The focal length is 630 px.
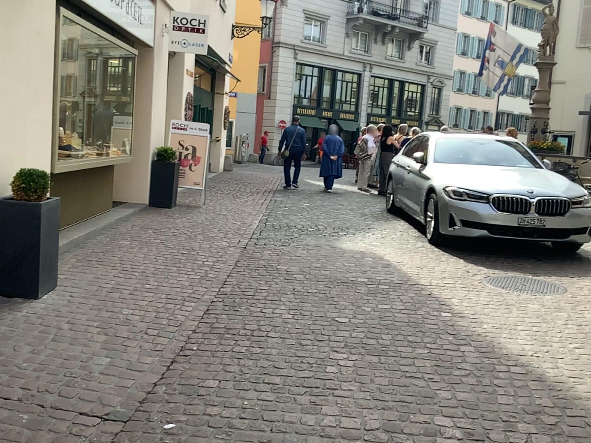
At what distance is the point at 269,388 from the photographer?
3286mm

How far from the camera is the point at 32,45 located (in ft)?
15.1

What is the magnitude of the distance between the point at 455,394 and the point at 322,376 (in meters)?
0.70

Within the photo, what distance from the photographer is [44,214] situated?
4.36 m

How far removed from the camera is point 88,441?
2673 millimetres

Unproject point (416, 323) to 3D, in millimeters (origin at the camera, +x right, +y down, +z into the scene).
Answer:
(855, 717, 4471)

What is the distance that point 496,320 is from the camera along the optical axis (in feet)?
15.0

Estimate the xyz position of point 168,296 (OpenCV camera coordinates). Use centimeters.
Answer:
(-97, 57, 480)

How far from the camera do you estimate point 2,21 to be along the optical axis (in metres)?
4.21

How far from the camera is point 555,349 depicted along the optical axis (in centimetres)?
400

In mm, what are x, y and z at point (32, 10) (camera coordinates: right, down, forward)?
(-1931, -1553, 4536)

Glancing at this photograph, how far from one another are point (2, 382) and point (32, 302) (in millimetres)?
1300

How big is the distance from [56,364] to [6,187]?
1.67 m

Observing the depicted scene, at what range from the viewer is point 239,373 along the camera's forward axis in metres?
3.47

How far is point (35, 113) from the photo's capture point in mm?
4780

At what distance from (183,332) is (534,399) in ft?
6.97
